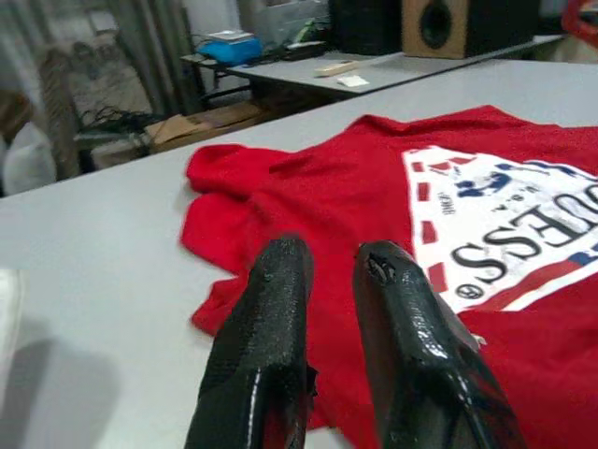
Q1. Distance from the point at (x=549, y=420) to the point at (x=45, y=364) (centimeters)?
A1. They're about 28.7 cm apart.

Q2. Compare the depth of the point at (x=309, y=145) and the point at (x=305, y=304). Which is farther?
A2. The point at (x=309, y=145) is further away.

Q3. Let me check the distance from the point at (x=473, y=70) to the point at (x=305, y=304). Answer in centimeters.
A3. Roughly 90.5 cm in a straight line.

